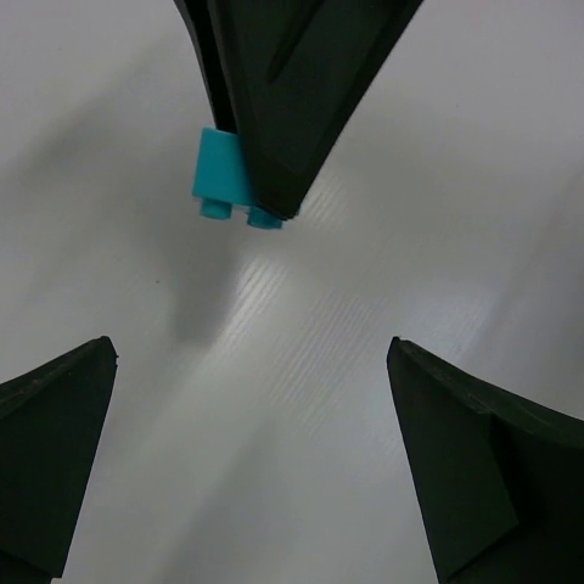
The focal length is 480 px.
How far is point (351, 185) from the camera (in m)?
0.370
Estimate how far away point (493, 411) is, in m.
0.086
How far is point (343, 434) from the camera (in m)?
0.330
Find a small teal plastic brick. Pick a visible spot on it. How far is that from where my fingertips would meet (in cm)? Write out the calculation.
Where the fingertips would meet: pixel (249, 352), depth ≈ 14.9 cm
Small teal plastic brick: pixel (222, 183), depth ≈ 13.4 cm
Forward = object depth - fingertip depth = 13.4 - 14.9 = -1.5 cm
Right of the fingertips ≈ -0.7 cm
Down from the fingertips ≈ -4.9 cm
Straight-line distance = √(forward² + right² + down²) = √((-1.5)² + (-0.7)² + (-4.9)²) = 5.2 cm
